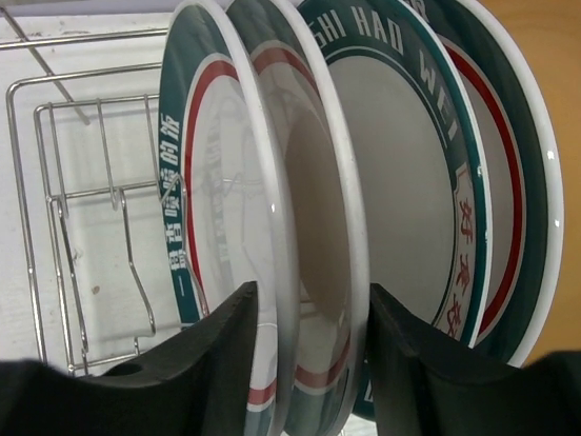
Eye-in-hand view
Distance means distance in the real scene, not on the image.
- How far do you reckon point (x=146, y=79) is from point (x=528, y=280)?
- 11.4 in
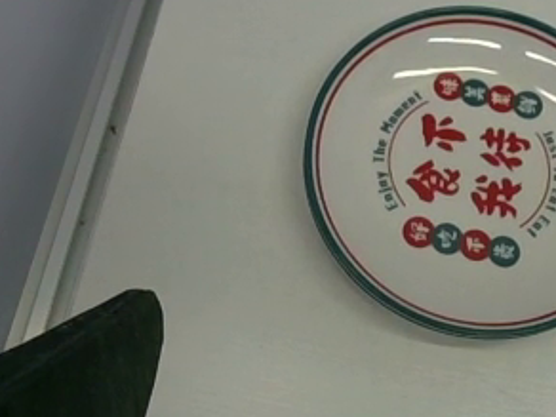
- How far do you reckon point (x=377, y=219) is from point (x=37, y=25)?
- 8.4 in
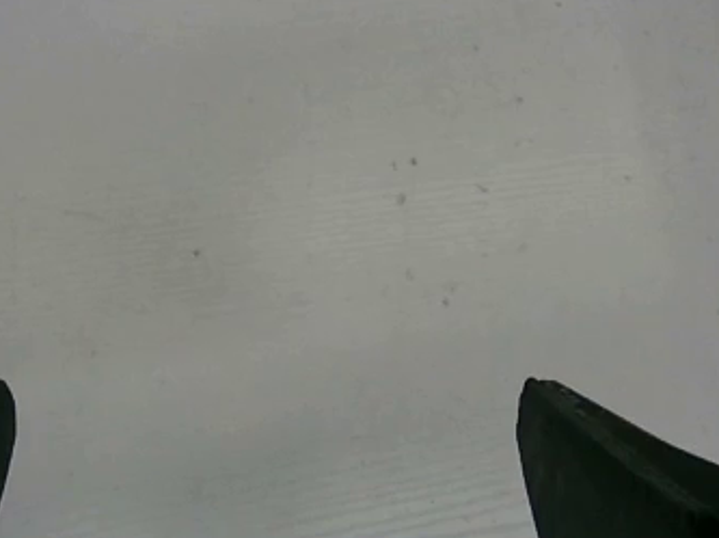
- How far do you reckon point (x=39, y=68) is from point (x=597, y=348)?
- 9.8 in
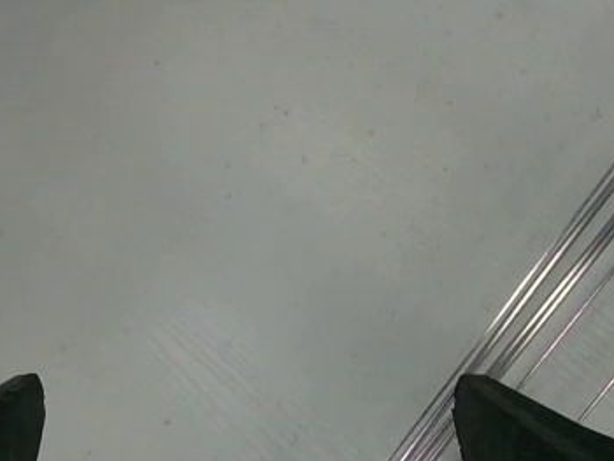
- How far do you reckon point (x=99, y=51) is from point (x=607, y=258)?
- 12.8 in
